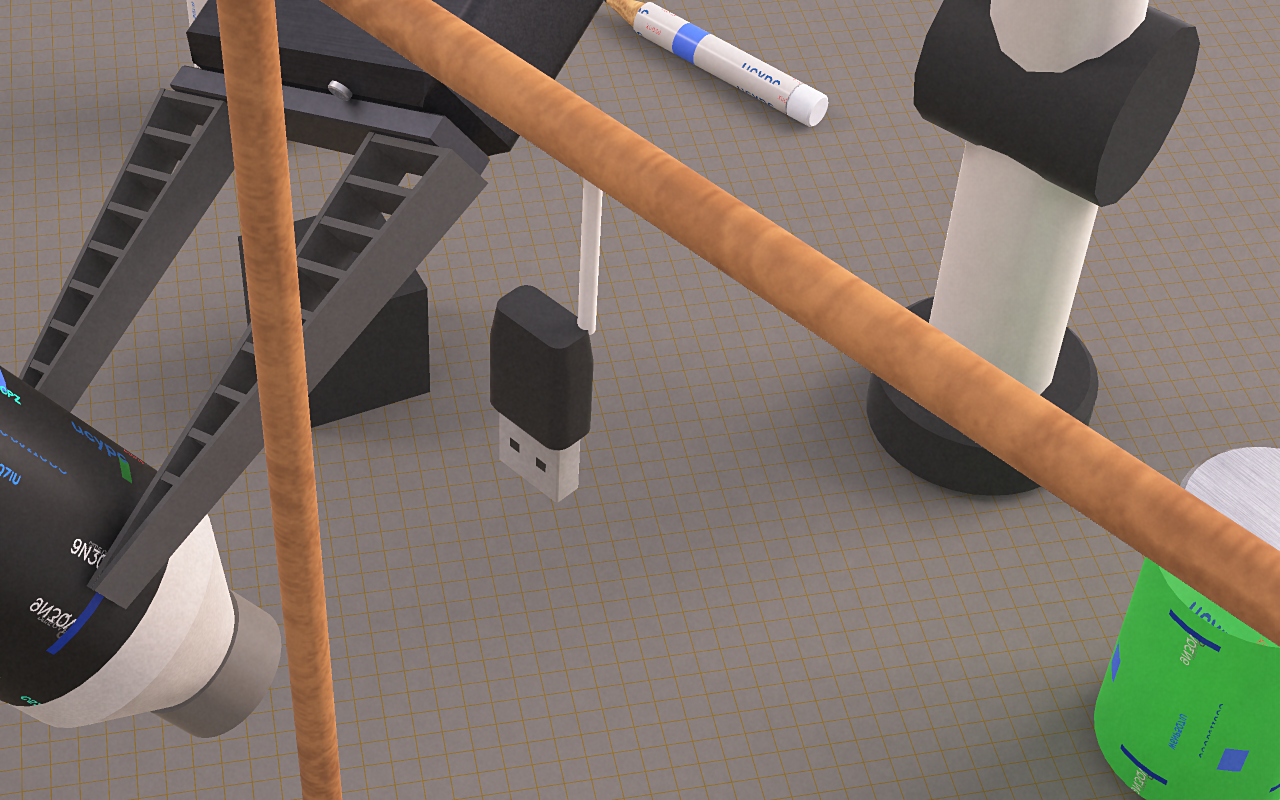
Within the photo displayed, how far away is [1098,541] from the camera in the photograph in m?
0.851

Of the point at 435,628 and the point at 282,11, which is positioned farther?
the point at 435,628

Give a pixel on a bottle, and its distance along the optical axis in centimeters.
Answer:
[84,635], 40.0 centimeters

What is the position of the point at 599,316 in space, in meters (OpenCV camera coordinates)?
(-0.018, -0.036, 0.927)

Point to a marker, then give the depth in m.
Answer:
(724,60), 1.037 m

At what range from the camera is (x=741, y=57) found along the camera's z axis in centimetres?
103.5

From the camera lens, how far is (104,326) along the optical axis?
1.472 feet

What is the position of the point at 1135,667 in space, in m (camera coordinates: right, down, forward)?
(0.170, 0.092, 0.733)

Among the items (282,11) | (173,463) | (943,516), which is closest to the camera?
(173,463)

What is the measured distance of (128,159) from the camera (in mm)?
468

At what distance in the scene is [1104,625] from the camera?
2.693 ft

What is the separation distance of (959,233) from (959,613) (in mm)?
145

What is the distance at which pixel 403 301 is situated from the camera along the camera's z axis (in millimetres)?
847

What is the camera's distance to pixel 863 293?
24.1 centimetres

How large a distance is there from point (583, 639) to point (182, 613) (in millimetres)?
399

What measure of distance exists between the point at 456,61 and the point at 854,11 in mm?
851

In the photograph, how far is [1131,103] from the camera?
727 mm

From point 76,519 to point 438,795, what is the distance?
0.377 metres

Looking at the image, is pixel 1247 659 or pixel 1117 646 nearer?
pixel 1247 659
